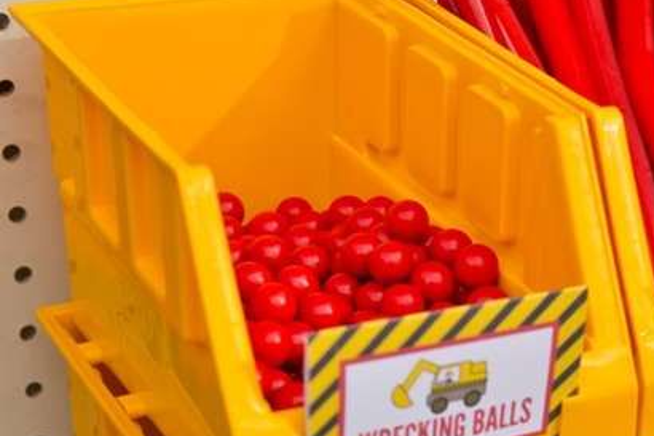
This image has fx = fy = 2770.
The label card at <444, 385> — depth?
87.1 cm
